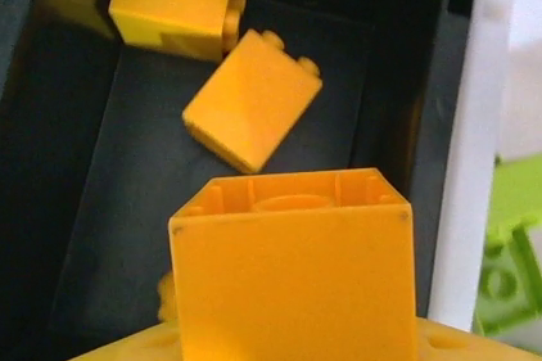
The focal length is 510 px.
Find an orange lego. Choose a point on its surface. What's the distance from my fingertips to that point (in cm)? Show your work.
Where the fingertips would meet: at (305, 344), depth ≈ 9.3 cm
Orange lego: at (252, 100), depth ≈ 16.9 cm
Ahead = object depth - fingertip depth = 16.9 - 9.3 = 7.6 cm
Right of the fingertips ≈ -1.7 cm
Down from the fingertips ≈ -5.3 cm
Straight-line distance = sqrt(ahead^2 + right^2 + down^2) = sqrt(7.6^2 + (-1.7)^2 + (-5.3)^2) = 9.4 cm
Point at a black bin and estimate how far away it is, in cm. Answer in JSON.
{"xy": [35, 261], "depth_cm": 15.9}
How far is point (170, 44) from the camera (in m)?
0.189
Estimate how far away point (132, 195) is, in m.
0.192
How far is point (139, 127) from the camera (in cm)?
19.5
